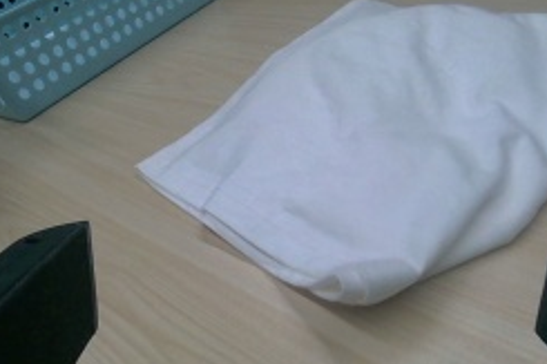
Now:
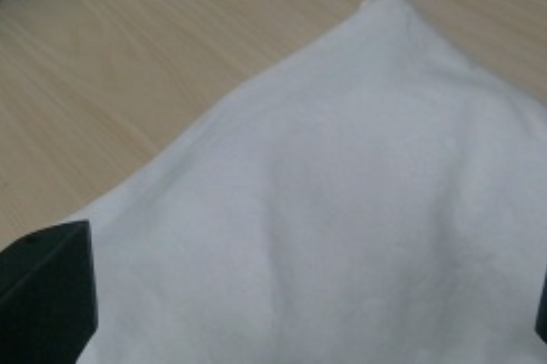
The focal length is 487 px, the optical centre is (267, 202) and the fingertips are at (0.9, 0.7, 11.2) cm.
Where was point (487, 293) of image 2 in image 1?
[460, 79]
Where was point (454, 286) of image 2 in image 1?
[437, 80]
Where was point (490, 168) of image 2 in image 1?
[440, 28]
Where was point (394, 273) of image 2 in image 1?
[399, 76]
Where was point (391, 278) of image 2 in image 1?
[398, 78]
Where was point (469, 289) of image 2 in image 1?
[448, 80]
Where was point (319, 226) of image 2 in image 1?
[347, 69]
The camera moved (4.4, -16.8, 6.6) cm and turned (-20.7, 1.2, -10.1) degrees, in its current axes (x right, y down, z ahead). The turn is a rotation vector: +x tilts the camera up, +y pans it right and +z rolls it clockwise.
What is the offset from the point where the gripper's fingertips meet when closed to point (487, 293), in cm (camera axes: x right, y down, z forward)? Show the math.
In image 1: (460, 79)
Lens distortion: small
With the camera's turn undone = (460, 79) rotated by (20.7, -1.2, 10.1) degrees = (517, -90)
Disparity in y = -90 - 293 = -383 px
Pixels from centre = -90 - 202 = -292 px
Depth = (focal length × move down - pixels from centre × move ahead) / disparity = (487 × (-16.8) - (-292) × 6.6) / (-383) = (-8181.6 - (-1927.2)) / (-383) = -6254.4 / (-383) = 16.3 cm
Right of the camera = (x - centre x) × depth / focal length = (487 - 267) × 16.3 / 487 = 7.4 cm
Down from the camera = (y - centre y) × depth / focal length = (293 - 202) × 16.3 / 487 = 3.0 cm
From the fingertips = (right, down, depth) - fingertips = (7.4, 3.0, 16.3) - (0.9, 0.7, 11.2) = (6.5, 2.3, 5.1) cm
Would closing now pinch that exact spot? no
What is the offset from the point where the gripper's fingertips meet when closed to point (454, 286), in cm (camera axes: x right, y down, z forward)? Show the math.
In image 1: (437, 80)
Lens distortion: small
With the camera's turn undone = (437, 80) rotated by (20.7, -1.2, 10.1) degrees = (491, -94)
Disparity in y = -94 - 286 = -380 px
Pixels from centre = -94 - 202 = -296 px
Depth = (focal length × move down - pixels from centre × move ahead) / disparity = (487 × (-16.8) - (-296) × 6.6) / (-380) = (-8181.6 - (-1953.6)) / (-380) = -6228 / (-380) = 16.4 cm
Right of the camera = (x - centre x) × depth / focal length = (454 - 267) × 16.4 / 487 = 6.3 cm
Down from the camera = (y - centre y) × depth / focal length = (286 - 202) × 16.4 / 487 = 2.8 cm
From the fingertips = (right, down, depth) - fingertips = (6.3, 2.8, 16.4) - (0.9, 0.7, 11.2) = (5.4, 2.1, 5.2) cm
Would closing now pinch that exact spot? no
